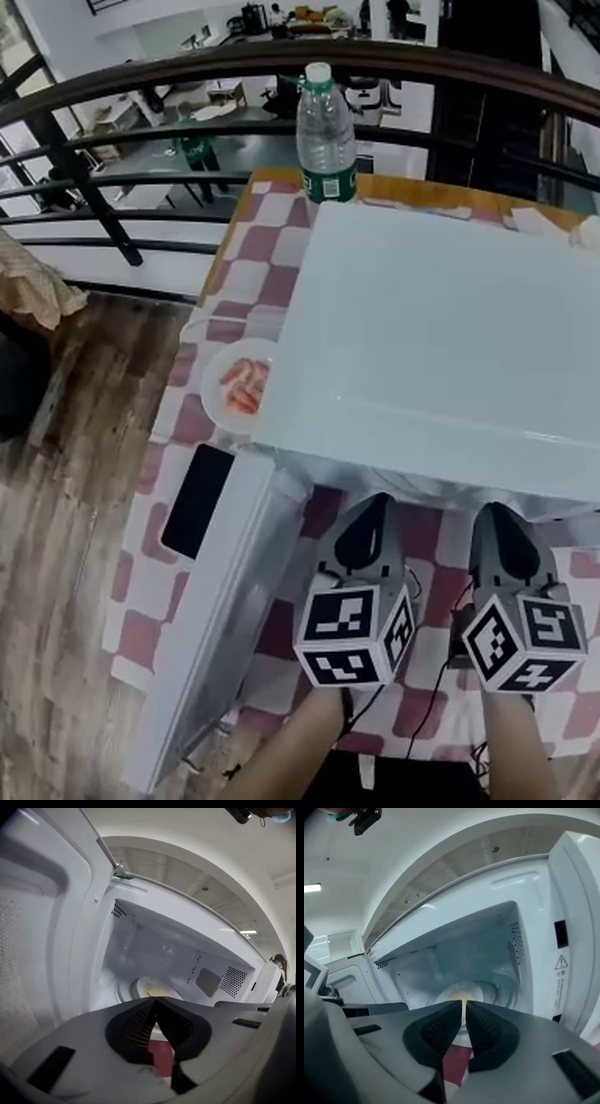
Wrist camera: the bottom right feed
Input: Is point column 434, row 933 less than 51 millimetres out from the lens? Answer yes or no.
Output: no
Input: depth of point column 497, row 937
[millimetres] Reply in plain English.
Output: Point column 497, row 937 is at a depth of 288 millimetres.
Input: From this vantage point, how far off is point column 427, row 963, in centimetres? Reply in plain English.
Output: The depth of point column 427, row 963 is 37.0 centimetres.
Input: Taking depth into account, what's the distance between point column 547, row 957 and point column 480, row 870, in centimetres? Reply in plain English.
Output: Going straight from point column 547, row 957 to point column 480, row 870 covers 9.0 centimetres.
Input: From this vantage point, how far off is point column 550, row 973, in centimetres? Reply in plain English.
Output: The camera is separated from point column 550, row 973 by 5.1 centimetres.
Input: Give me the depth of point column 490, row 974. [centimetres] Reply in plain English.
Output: In this image, the depth of point column 490, row 974 is roughly 32.1 centimetres.
